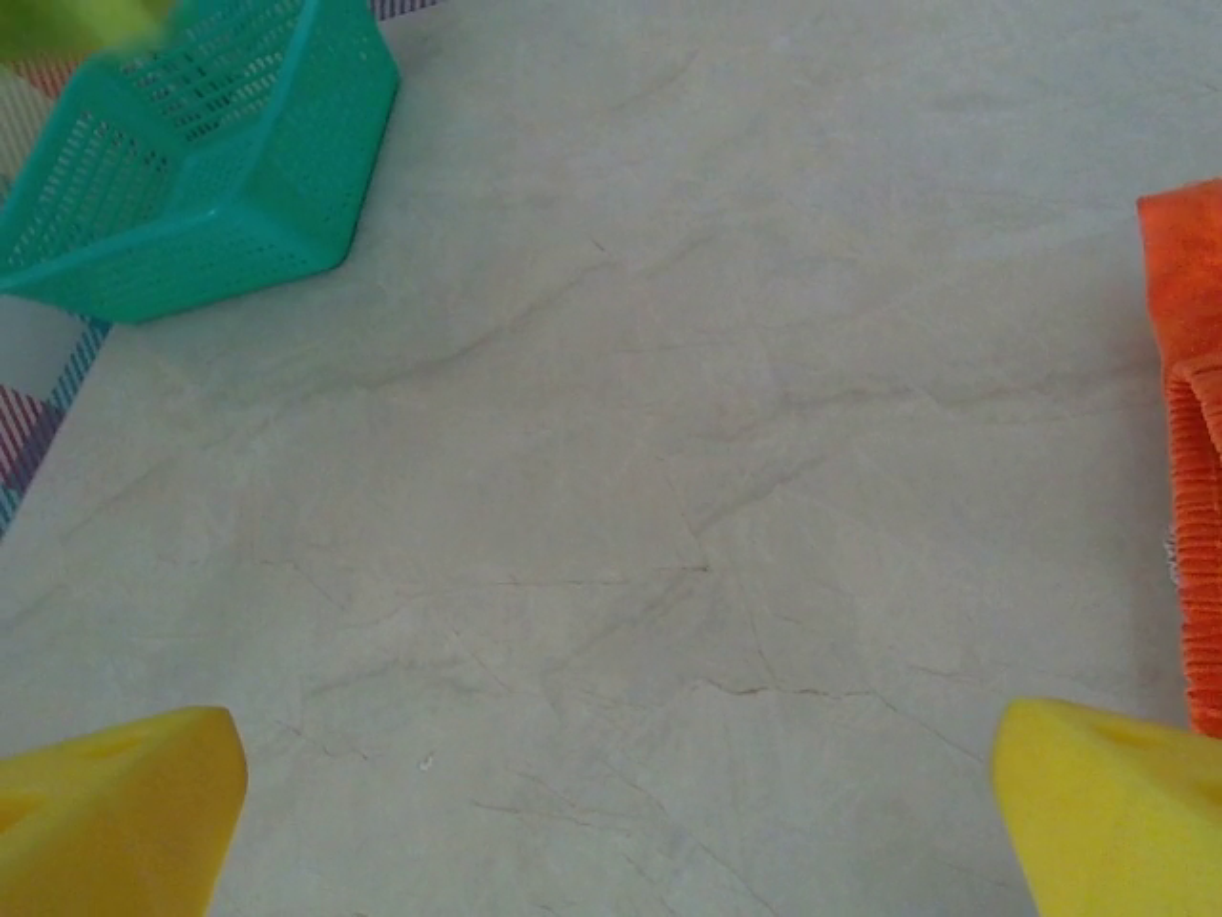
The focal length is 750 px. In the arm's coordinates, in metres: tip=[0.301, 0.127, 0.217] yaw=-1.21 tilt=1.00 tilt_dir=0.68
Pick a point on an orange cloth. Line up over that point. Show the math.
Orange cloth: at (1180, 220)
Going straight down, the gripper lands at: (873, 804)
Error right in the picture ≈ 0.129 m
Error up in the picture ≈ 0.163 m
Picture right, in the arm's axes = (cos(yaw), sin(yaw)) = (cos(-1.21), sin(-1.21)) = (0.353, -0.936)
Picture up, in the arm's axes = (-sin(yaw), cos(yaw)) = (0.936, 0.353)
Move = error right × picture right + error up × picture up = 0.129 × (0.353, -0.936) + 0.163 × (0.936, 0.353) = (0.198, -0.063) m
Target = tip + move = (0.301, 0.127) + (0.198, -0.063) = (0.499, 0.064) m
Distance to move = √(0.198² + (-0.063)²) = 0.208 m
Lined up before moving (within 0.02 m)? 0.208 ≥ 0.02, so no
